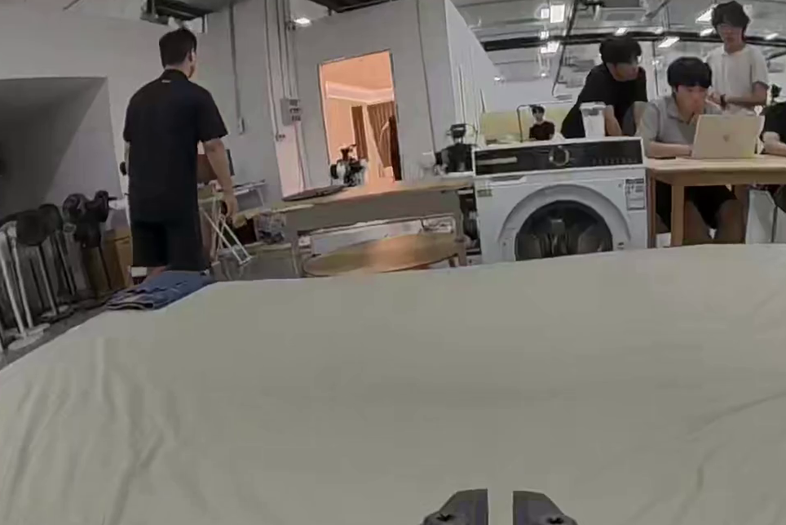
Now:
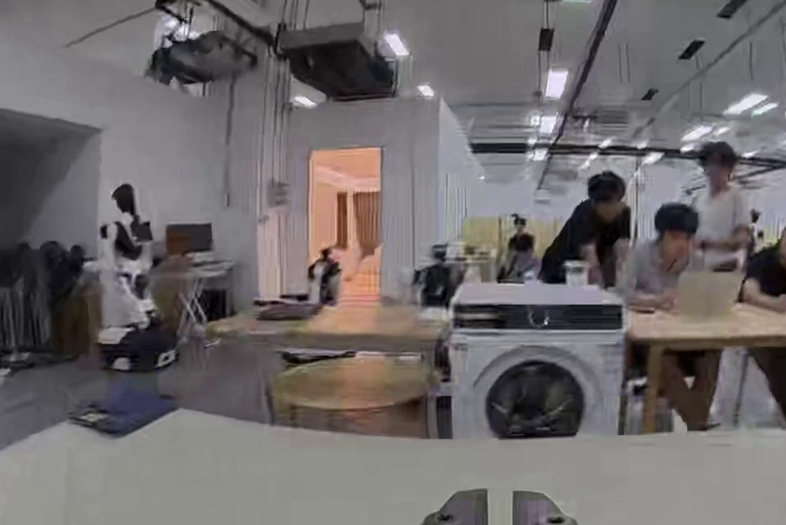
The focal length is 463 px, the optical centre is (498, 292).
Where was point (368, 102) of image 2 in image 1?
[370, 9]
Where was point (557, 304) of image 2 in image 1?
[576, 143]
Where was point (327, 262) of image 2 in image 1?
[348, 161]
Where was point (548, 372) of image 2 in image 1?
[575, 218]
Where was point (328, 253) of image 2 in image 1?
[348, 153]
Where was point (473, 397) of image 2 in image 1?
[501, 241]
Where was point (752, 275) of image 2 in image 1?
[772, 128]
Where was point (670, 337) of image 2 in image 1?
[691, 170]
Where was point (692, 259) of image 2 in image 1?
[709, 109]
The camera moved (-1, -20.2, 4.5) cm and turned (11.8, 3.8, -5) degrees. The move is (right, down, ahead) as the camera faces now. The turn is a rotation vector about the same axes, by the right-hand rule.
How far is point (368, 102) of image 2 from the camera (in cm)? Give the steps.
Same point in image 1: (370, 9)
Lens distortion: too large to triangulate
Estimated depth ≈ 616.5 cm
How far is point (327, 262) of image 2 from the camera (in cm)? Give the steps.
Same point in image 1: (348, 161)
Lens distortion: too large to triangulate
Estimated depth ≈ 363.9 cm
